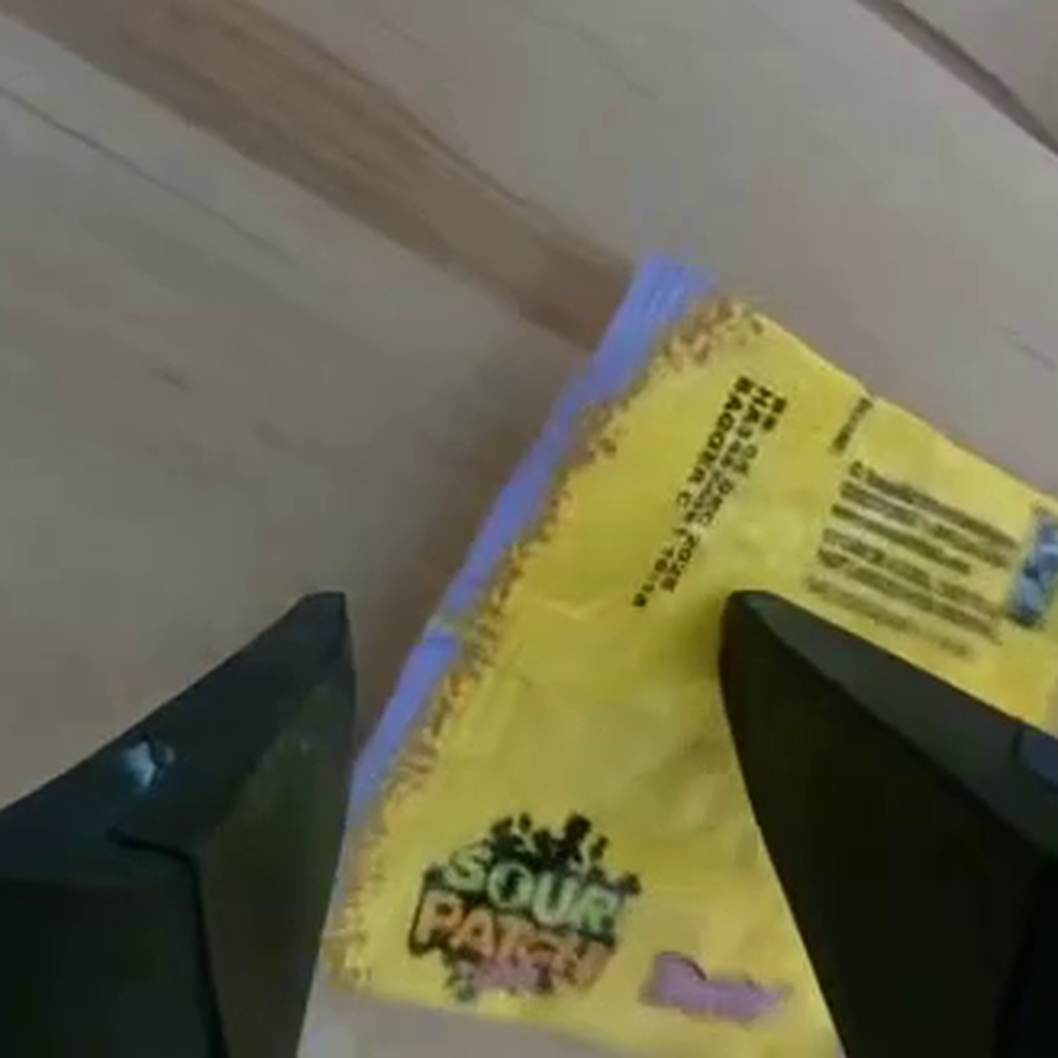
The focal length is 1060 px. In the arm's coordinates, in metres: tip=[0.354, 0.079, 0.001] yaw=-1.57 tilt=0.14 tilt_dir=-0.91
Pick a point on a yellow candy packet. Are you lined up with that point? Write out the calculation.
Yellow candy packet: pixel (620, 704)
Spot straight below the gripper: (570, 650)
Offset right in the image ≈ 0.005 m
Offset up in the image ≈ -0.006 m
Image right, in the arm's axes = (cos(yaw), sin(yaw)) = (cos(-1.57), sin(-1.57)) = (0.001, -1.000)
Image up, in the arm's axes = (-sin(yaw), cos(yaw)) = (1.000, 0.001)
Move = offset right × image right + offset up × image up = 0.005 × (0.001, -1.000) + (-0.006) × (1.000, 0.001) = (-0.006, -0.005) m
Target = tip + move = (0.354, 0.079) + (-0.006, -0.005) = (0.348, 0.074) m
Distance to move = √((-0.006)² + (-0.005)²) = 0.008 m
Lined up (within 0.02 m)? 0.008 < 0.02, so yes
